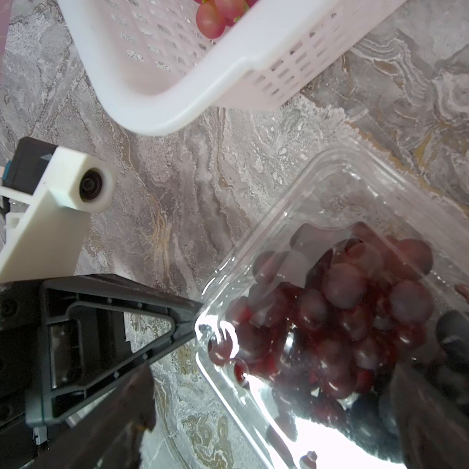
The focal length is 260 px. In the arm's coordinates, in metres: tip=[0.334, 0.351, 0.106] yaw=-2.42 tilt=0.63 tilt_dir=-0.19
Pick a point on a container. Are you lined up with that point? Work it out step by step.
Container: pixel (464, 419)
Spot straight below the gripper: (324, 312)
Offset right in the picture ≈ 0.057 m
Offset up in the picture ≈ 0.003 m
Picture right, in the arm's axes = (cos(yaw), sin(yaw)) = (cos(-2.42), sin(-2.42)) = (-0.751, -0.661)
Picture up, in the arm's axes = (-sin(yaw), cos(yaw)) = (0.661, -0.751)
Move = offset right * picture right + offset up * picture up = 0.057 * (-0.751, -0.661) + 0.003 * (0.661, -0.751) = (-0.041, -0.040) m
Goal = tip + move = (0.334, 0.351) + (-0.041, -0.040) = (0.293, 0.311) m
Distance to move = sqrt((-0.041)^2 + (-0.040)^2) = 0.057 m
Lined up (within 0.02 m)? 0.057 >= 0.02, so no
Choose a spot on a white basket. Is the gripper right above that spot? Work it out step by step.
White basket: pixel (141, 44)
Spot straight below the gripper: (324, 312)
Offset right in the picture ≈ -0.070 m
Offset up in the picture ≈ 0.134 m
Picture right, in the arm's axes = (cos(yaw), sin(yaw)) = (cos(-2.42), sin(-2.42)) = (-0.751, -0.661)
Picture up, in the arm's axes = (-sin(yaw), cos(yaw)) = (0.661, -0.751)
Move = offset right * picture right + offset up * picture up = -0.070 * (-0.751, -0.661) + 0.134 * (0.661, -0.751) = (0.141, -0.054) m
Goal = tip + move = (0.334, 0.351) + (0.141, -0.054) = (0.475, 0.297) m
Distance to move = sqrt(0.141^2 + (-0.054)^2) = 0.151 m
Lined up (within 0.02 m)? 0.151 >= 0.02, so no
